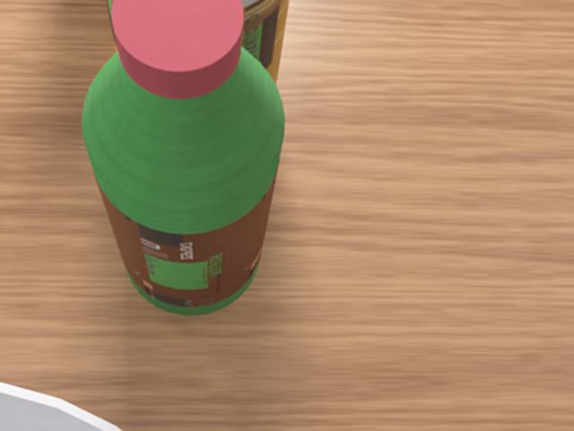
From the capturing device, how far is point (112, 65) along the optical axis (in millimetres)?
221

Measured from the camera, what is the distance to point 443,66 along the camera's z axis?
399 millimetres

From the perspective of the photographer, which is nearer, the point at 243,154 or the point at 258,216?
the point at 243,154

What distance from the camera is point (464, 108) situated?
0.392 metres

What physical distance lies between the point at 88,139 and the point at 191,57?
0.059 meters

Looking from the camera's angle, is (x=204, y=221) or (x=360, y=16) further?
(x=360, y=16)

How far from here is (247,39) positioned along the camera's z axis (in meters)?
0.282

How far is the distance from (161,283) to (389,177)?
123mm

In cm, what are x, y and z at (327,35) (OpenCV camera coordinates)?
(1.9, -8.5, 39.9)

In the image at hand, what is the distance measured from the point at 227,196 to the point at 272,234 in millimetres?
131

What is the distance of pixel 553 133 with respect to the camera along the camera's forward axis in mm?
392

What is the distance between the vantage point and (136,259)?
292mm

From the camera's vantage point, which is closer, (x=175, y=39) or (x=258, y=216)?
(x=175, y=39)

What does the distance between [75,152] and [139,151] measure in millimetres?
158

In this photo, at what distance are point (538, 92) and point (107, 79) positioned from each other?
9.59 inches

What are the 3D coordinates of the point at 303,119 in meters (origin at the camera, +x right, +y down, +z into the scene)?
(0.008, -0.043, 0.383)

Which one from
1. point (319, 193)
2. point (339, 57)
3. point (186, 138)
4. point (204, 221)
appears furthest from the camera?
point (339, 57)

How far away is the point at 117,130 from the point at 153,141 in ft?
0.040

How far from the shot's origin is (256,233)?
28.5 centimetres

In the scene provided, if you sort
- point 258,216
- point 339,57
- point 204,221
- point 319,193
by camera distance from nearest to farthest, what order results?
point 204,221
point 258,216
point 319,193
point 339,57

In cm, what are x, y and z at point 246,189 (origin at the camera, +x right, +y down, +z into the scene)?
(-1.1, -0.7, 23.5)

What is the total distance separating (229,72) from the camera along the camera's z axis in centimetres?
20.0

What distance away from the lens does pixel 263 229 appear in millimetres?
296
